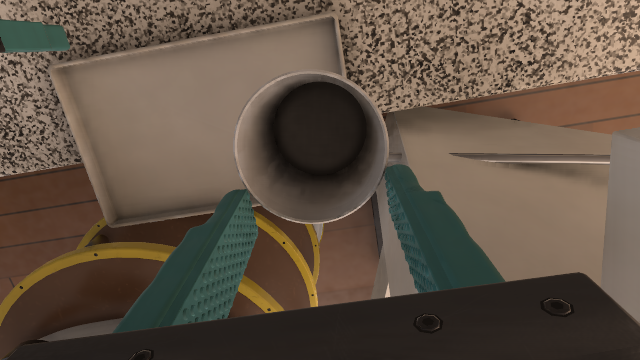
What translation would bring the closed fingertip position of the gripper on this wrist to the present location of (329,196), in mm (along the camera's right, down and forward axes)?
(5, -1, 29)

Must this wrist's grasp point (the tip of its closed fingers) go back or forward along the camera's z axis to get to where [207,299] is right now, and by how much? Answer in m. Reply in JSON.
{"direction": "back", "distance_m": 0.068}

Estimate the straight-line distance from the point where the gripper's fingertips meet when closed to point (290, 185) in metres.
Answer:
0.044

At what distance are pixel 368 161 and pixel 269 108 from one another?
64mm

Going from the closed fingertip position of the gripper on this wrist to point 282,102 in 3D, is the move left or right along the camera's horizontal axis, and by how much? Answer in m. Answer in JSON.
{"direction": "left", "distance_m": 0.024}

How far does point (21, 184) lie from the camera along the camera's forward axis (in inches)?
60.68

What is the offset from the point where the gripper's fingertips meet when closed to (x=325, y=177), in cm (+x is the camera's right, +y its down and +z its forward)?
(0.4, -1.2, 6.9)

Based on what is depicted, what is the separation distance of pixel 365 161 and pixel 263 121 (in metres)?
0.062

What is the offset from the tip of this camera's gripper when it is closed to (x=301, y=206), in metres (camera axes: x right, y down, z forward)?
(-0.009, 0.004, 0.015)

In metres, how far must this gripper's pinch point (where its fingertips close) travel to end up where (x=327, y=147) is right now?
0.078

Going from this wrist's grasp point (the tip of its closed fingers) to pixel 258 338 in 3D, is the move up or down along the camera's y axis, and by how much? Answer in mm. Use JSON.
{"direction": "down", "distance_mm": 18}

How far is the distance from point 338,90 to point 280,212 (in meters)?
0.100

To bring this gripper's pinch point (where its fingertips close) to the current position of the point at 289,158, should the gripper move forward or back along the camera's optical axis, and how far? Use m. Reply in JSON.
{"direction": "forward", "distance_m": 0.075}

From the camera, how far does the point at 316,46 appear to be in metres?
0.604

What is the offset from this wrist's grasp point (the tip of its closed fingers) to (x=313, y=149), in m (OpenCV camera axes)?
(-0.004, -0.030, 0.072)

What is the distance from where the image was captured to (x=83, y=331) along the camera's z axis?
623 mm

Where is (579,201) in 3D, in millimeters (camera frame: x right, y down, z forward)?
(352, 29, 532)

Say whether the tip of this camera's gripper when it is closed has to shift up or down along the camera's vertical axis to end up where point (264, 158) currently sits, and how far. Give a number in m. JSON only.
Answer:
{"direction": "up", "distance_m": 0.022}

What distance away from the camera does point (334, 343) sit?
0.065m

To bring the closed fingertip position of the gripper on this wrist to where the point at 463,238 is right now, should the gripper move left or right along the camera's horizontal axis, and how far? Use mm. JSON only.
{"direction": "right", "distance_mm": 40}
